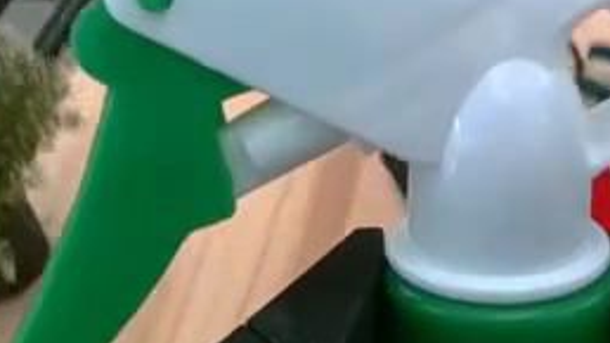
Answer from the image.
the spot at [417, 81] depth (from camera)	3 inches
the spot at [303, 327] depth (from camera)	3 inches
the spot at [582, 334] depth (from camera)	3 inches
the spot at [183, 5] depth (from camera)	3 inches
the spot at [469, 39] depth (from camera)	3 inches
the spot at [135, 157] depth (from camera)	3 inches
